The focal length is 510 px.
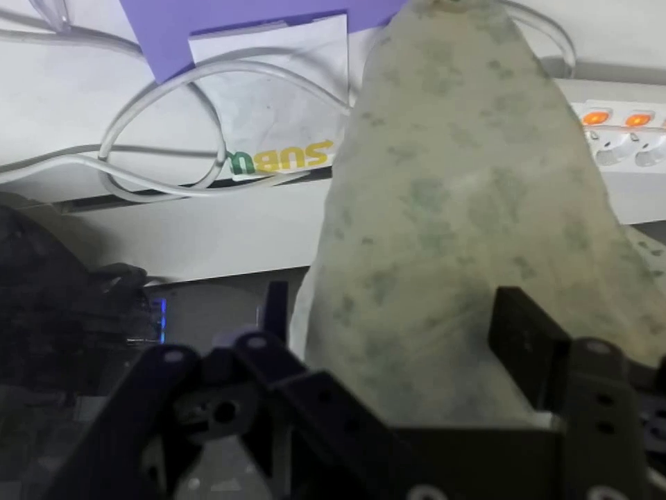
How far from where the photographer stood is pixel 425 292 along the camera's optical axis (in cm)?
16.5

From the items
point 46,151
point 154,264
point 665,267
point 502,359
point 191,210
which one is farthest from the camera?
point 154,264

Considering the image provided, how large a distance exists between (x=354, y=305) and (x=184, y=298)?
0.569 meters

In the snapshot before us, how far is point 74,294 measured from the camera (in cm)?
57.4

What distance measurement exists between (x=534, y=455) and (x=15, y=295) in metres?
0.562

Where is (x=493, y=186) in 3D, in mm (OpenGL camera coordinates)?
(57, 23, -185)

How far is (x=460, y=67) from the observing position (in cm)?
20.9

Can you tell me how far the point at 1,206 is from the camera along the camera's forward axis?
1.659 feet

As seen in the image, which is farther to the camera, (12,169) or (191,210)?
(191,210)

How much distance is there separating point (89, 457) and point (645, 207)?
2.320 feet

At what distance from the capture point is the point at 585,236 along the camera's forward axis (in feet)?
0.598

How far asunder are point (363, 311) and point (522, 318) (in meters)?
0.046

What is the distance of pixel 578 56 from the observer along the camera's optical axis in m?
0.455

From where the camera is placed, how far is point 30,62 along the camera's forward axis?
39.1 centimetres

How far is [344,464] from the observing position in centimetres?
7.7

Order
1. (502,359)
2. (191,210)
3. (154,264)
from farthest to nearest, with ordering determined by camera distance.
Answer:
(154,264), (191,210), (502,359)

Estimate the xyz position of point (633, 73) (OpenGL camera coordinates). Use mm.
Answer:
(270, 159, -478)

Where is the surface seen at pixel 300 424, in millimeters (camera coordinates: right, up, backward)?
(-6, -31, -90)

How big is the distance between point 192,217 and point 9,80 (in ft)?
0.721

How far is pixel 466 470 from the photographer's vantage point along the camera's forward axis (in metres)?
0.086

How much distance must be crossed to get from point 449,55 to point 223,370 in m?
0.161

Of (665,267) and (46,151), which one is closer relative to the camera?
(665,267)

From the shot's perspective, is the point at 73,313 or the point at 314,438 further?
the point at 73,313
